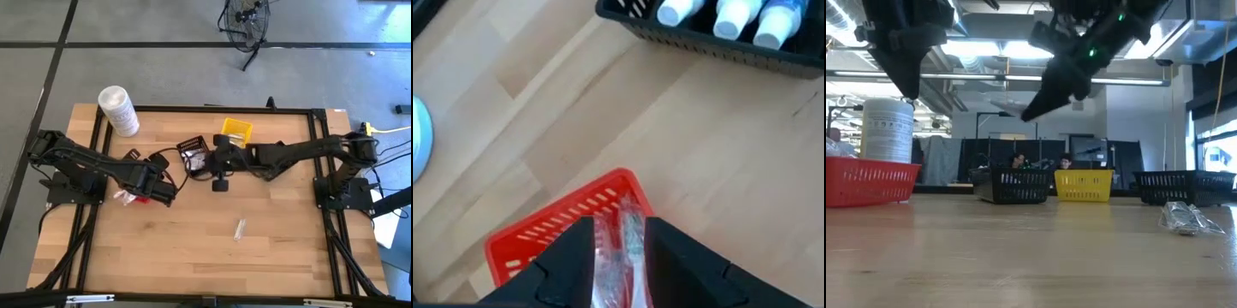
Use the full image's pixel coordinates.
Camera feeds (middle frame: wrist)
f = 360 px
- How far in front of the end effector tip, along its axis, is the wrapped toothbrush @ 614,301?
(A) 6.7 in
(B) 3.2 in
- (B) 3.2 in
